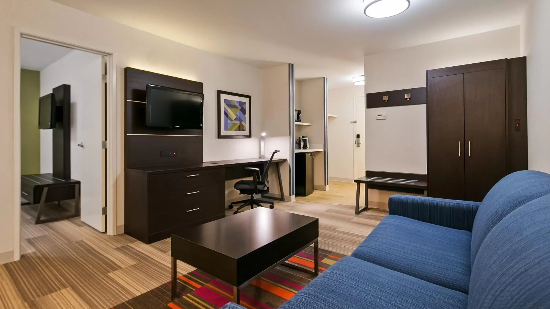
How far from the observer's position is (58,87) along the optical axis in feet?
14.0

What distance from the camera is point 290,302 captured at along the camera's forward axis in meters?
1.11

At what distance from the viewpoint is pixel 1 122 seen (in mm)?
2441

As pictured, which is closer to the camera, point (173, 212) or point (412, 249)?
point (412, 249)

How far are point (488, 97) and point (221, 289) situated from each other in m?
3.45

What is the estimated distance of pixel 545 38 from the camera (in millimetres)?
2037

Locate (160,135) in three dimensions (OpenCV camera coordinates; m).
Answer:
(-1.53, -0.26, 3.60)

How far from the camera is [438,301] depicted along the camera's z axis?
108 centimetres

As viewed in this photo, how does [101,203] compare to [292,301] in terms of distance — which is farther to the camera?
[101,203]

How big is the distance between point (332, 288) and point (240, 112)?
411 centimetres

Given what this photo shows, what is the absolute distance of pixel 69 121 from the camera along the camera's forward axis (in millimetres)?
4098

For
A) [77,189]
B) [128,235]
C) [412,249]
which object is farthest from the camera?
[77,189]

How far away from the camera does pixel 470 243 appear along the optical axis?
1.64 metres

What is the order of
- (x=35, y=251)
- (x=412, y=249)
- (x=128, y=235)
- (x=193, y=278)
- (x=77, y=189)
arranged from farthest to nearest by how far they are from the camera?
(x=77, y=189) → (x=128, y=235) → (x=35, y=251) → (x=193, y=278) → (x=412, y=249)

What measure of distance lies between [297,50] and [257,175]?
2085 millimetres

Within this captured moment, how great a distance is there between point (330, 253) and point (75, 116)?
3.98 meters

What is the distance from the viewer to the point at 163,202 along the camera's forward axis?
307 centimetres

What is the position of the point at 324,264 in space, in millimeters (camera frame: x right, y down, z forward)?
(440, 982, 2393)

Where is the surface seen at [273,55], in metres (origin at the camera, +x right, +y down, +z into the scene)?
(-0.03, -1.67, 4.53)

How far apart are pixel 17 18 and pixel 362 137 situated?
6511 millimetres

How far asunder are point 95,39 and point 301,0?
7.66 ft

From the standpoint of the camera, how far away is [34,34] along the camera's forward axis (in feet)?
8.55

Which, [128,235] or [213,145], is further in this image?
[213,145]
